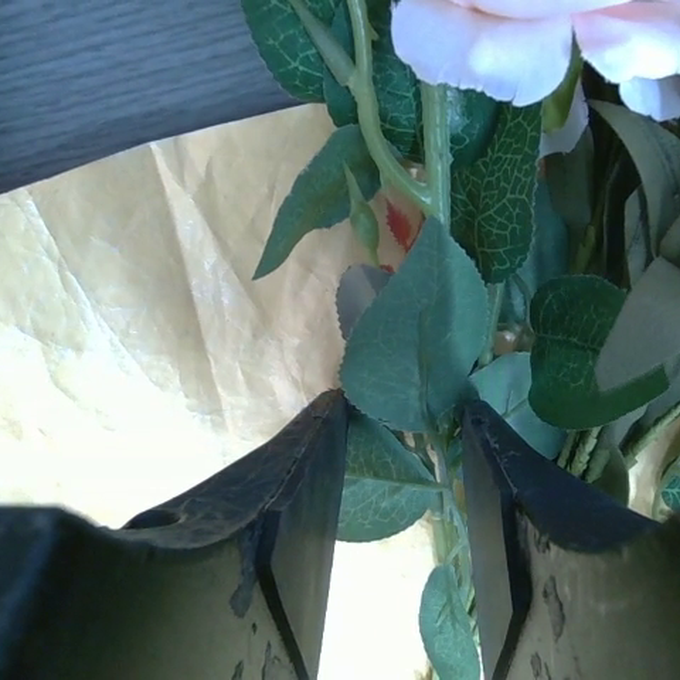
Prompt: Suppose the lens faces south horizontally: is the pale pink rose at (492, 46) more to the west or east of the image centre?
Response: west

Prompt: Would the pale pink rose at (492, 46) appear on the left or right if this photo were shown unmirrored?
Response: right

